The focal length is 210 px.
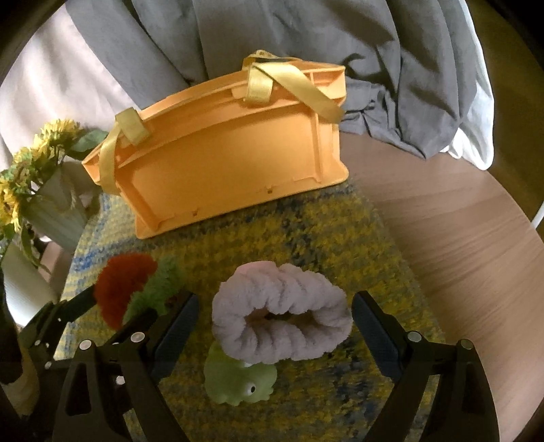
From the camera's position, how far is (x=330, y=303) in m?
0.104

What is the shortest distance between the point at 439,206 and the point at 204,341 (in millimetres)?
293

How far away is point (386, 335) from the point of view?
6.9 centimetres

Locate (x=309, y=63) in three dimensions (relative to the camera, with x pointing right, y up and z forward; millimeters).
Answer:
(43, 217, 199)

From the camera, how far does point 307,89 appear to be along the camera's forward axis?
0.137 metres

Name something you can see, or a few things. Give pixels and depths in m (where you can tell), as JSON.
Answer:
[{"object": "red pompom", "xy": [122, 286], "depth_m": 0.137}, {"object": "orange crate", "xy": [231, 163], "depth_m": 0.205}, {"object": "lilac plush scrunchie", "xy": [282, 316]}, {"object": "small green frog toy", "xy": [241, 381], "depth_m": 0.096}]

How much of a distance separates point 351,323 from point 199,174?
0.197m

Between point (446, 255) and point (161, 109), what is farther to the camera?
point (161, 109)

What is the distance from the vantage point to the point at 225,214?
0.246 m

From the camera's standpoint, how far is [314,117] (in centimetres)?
17.3

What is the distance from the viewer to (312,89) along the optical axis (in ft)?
0.450

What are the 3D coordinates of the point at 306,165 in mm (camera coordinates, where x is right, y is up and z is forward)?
(35, 77, 226)

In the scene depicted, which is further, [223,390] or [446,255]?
[446,255]

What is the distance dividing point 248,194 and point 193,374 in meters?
0.195

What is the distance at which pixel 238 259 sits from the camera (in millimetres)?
201

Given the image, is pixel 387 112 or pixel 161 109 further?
pixel 387 112

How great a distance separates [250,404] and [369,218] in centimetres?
20.3

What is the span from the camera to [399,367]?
0.056 m
